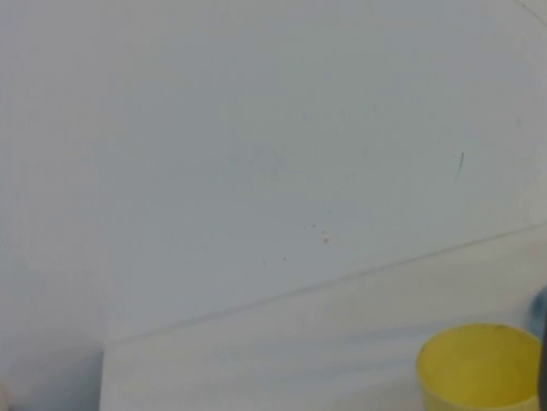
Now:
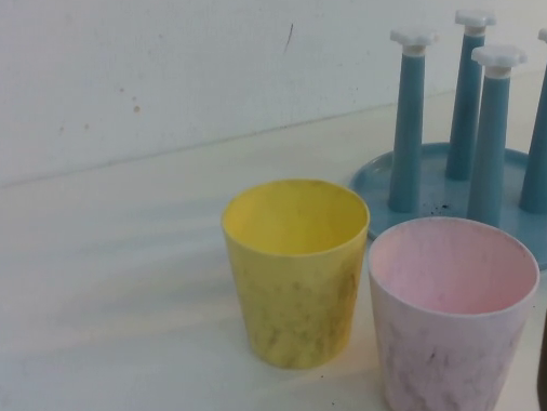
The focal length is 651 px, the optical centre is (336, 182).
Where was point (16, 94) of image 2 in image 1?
[229, 236]
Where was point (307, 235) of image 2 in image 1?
[493, 376]
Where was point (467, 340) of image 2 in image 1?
out of view
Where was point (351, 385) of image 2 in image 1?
out of view
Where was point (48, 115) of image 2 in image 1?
[253, 251]
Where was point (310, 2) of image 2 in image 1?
[478, 133]
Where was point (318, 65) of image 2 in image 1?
[488, 188]
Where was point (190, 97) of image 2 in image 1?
[371, 227]
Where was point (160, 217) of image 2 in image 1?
[350, 345]
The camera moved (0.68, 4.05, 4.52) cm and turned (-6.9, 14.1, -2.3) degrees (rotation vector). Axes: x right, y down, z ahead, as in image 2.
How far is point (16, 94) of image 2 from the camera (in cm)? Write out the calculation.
Match in image 1: (229, 236)
Lens distortion: small
With the camera's turn undone = (229, 236) rotated by (6.9, -14.1, 2.3) degrees = (54, 150)
Disparity in y = 150 - 94 = 56 px
Pixels from centre = 150 - 182 = -32 px
Depth = (focal length * move down - pixels from centre * move ahead) / disparity = (651 * 4.05 - (-32) * 4.52) / 56 = (2636.55 - (-144.64)) / 56 = 2781.19 / 56 = 49.7 cm
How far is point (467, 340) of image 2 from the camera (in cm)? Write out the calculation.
Match in image 1: out of view, so can't triangulate
Depth by eye ~ 27.8 cm
